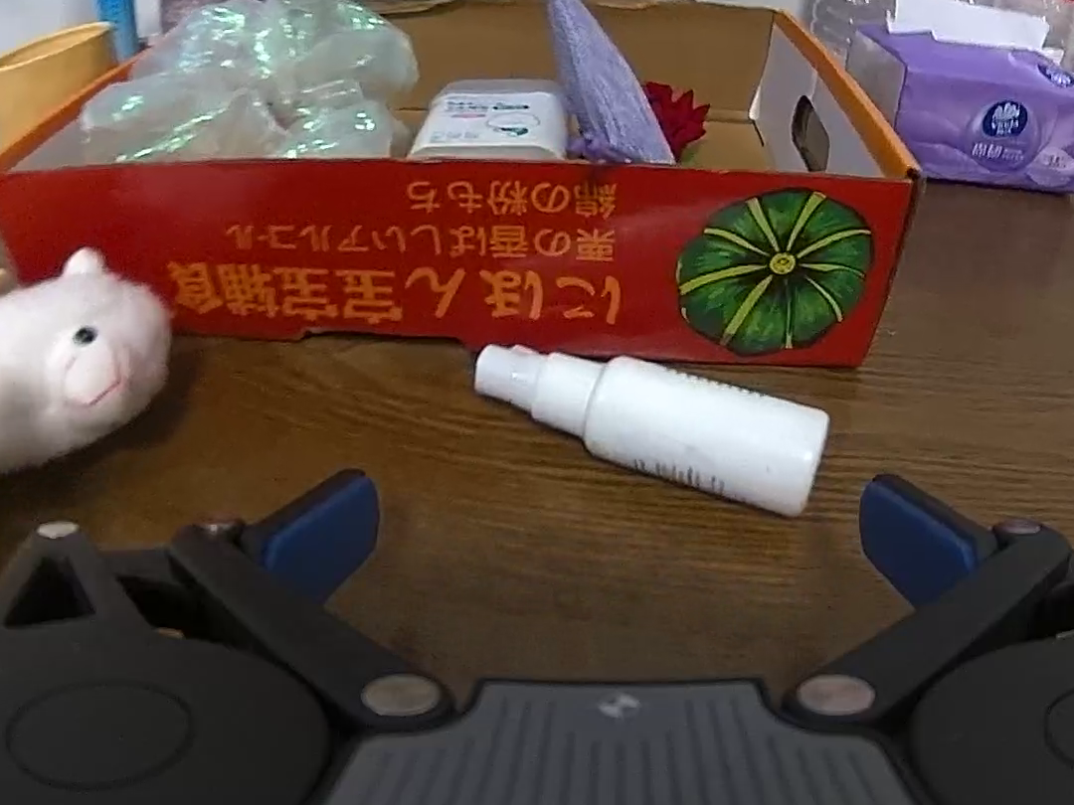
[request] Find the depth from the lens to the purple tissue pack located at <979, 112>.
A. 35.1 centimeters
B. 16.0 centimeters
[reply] A. 35.1 centimeters
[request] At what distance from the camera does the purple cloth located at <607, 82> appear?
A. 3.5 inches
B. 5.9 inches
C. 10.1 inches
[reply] C. 10.1 inches
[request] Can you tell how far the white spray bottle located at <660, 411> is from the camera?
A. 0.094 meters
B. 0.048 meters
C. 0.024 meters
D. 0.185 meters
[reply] D. 0.185 meters
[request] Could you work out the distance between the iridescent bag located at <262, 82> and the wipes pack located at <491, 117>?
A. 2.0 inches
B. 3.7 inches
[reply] B. 3.7 inches
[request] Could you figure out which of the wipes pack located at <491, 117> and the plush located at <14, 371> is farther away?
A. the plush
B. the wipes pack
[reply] B. the wipes pack
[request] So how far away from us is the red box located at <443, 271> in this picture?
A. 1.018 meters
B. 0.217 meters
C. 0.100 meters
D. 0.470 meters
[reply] B. 0.217 meters
